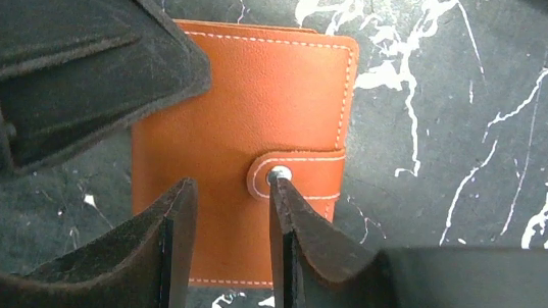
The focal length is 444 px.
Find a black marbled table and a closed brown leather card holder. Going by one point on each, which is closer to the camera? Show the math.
Black marbled table: pixel (453, 142), depth ≈ 19.0 cm
Closed brown leather card holder: pixel (249, 111), depth ≈ 16.2 cm
Compare the depths: 16.2 < 19.0
Answer: closed brown leather card holder
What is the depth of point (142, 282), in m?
0.080
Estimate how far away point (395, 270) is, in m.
0.037
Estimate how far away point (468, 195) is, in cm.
19.8
